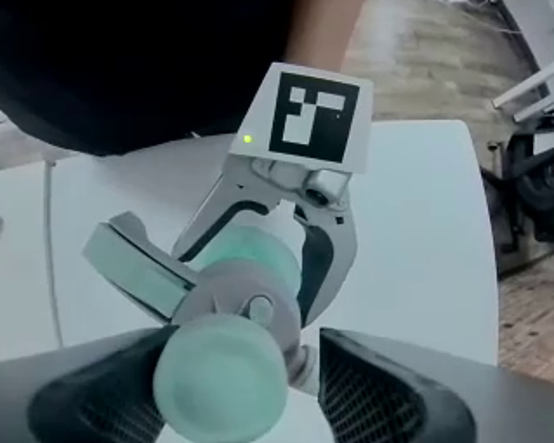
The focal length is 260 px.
How far is the spot at <339, 266> from the spot at <393, 376> (millimetres)? 144
The spot at <393, 376> is it farther from camera than the spot at <334, 336>? Reply YES or NO. NO
I'd like to know the distance between the spot at <266, 134> and the spot at <226, 178>. Use millimetres. 52
For the log: distance between the spot at <445, 303> and the spot at <296, 396> (millimetres)? 299
Depth difference? the spot at <445, 303> vs. the spot at <266, 134>. Use millimetres. 265
Say the depth of the spot at <226, 178>. Use millimetres. 194
I'm trying to figure out if the spot at <296, 396> or the spot at <339, 266> is closer to the camera. Which? spot at <339, 266>
